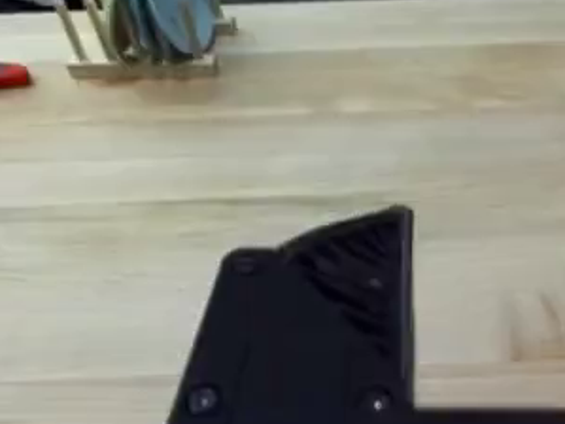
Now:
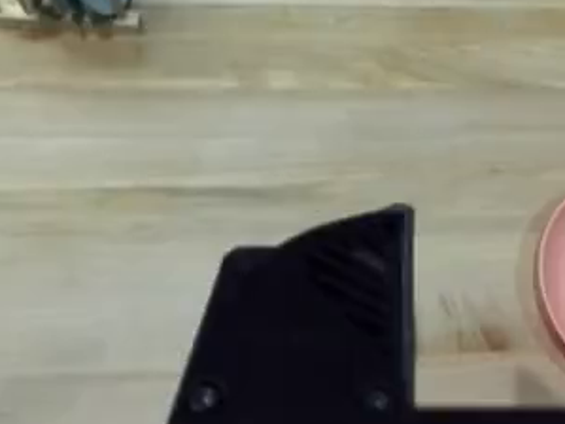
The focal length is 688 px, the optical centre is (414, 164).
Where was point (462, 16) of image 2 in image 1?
[543, 48]
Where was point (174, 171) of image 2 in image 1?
[236, 184]
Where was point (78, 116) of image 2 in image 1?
[144, 142]
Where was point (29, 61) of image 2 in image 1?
[105, 102]
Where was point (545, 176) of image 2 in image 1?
out of view
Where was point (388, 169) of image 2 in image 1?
[470, 176]
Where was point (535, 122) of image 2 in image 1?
out of view
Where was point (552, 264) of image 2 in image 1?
out of view
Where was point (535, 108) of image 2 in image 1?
out of view
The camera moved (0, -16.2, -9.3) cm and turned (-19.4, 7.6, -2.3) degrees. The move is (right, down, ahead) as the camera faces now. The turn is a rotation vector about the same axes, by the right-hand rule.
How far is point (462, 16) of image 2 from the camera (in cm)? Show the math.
Match in image 1: (543, 48)
Lens distortion: small
Without the rotation = (543, 48) rotated by (19.4, -7.6, 2.3) degrees = (470, -208)
Parallax in y = -208 - 16 = -224 px
Pixels from centre = -208 - 164 = -372 px
Depth = (focal length × move down - pixels from centre × move ahead) / parallax = (688 × (-16.2) - (-372) × (-9.3)) / (-224) = (-11145.6 - 3459.6) / (-224) = -14605.2 / (-224) = 65.2 cm
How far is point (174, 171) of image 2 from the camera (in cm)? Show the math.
Match in image 1: (236, 184)
Lens distortion: small
Without the rotation = (236, 184) rotated by (19.4, -7.6, 2.3) degrees = (126, -71)
Parallax in y = -71 - 171 = -242 px
Pixels from centre = -71 - 164 = -235 px
Depth = (focal length × move down - pixels from centre × move ahead) / parallax = (688 × (-16.2) - (-235) × (-9.3)) / (-242) = (-11145.6 - 2185.5) / (-242) = -13331.1 / (-242) = 55.1 cm
